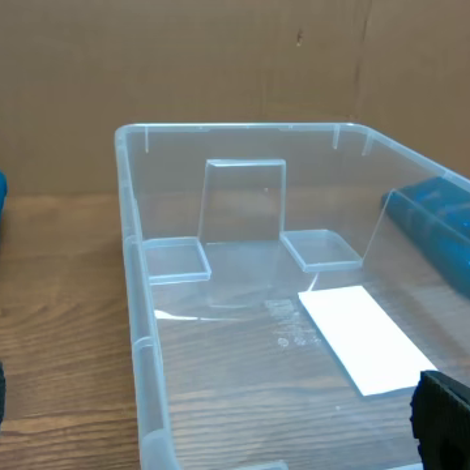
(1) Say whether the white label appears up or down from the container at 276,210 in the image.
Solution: down
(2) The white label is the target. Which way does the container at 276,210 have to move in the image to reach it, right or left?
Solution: right
